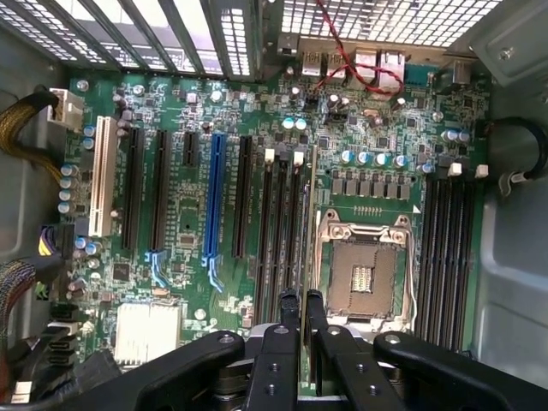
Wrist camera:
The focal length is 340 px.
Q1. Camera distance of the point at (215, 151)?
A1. 24.6 centimetres

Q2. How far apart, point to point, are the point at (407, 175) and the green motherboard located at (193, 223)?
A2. 16.8 centimetres

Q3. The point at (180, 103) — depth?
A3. 25.5 centimetres

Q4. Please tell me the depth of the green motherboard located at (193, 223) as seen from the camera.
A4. 25.6 centimetres

